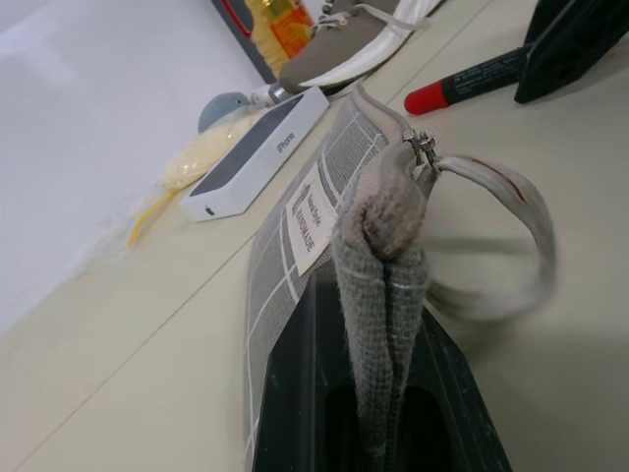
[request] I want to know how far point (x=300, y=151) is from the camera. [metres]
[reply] 0.368
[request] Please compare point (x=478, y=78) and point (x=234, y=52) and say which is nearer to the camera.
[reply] point (x=478, y=78)
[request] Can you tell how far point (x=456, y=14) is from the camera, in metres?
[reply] 0.407
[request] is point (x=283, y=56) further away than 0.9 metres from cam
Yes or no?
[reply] no
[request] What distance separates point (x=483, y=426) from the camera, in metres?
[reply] 0.056
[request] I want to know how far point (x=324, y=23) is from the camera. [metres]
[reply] 0.447
